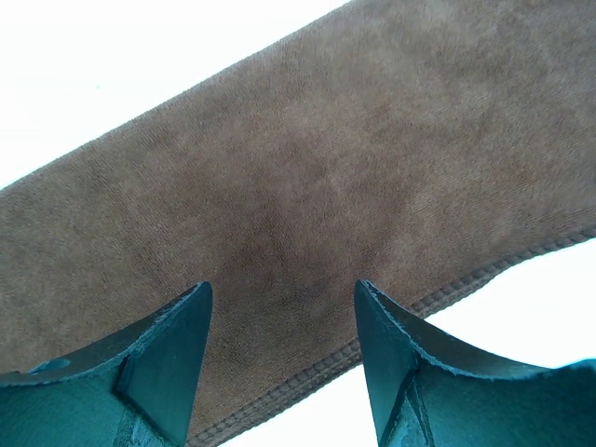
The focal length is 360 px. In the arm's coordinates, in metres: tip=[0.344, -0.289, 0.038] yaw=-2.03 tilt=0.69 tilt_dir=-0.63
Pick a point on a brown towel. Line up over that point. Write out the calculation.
Brown towel: pixel (404, 146)
Spot straight below the gripper: (278, 269)
Error right in the picture ~ 0.060 m
Error up in the picture ~ 0.059 m
Picture right, in the arm's axes = (cos(yaw), sin(yaw)) = (cos(-2.03), sin(-2.03)) = (-0.443, -0.896)
Picture up, in the arm's axes = (-sin(yaw), cos(yaw)) = (0.896, -0.443)
Move = error right * picture right + error up * picture up = 0.060 * (-0.443, -0.896) + 0.059 * (0.896, -0.443) = (0.026, -0.080) m
New position = tip + move = (0.344, -0.289) + (0.026, -0.080) = (0.370, -0.369) m
Length of the move = sqrt(0.026**2 + (-0.080)**2) = 0.084 m
Lined up before moving (within 0.02 m)? 0.084 >= 0.02, so no
